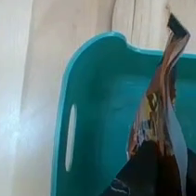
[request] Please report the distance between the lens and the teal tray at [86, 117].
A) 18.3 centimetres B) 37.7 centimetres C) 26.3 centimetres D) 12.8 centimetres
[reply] A
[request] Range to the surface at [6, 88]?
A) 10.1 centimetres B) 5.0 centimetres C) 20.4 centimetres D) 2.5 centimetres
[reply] C
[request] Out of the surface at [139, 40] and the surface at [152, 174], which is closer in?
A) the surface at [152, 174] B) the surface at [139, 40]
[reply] A
